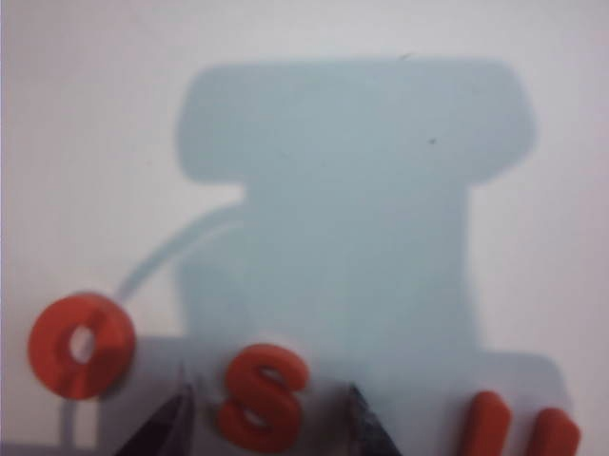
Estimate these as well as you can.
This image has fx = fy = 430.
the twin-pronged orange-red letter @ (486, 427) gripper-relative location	right by 4.8 centimeters, down by 0.7 centimeters and back by 0.2 centimeters
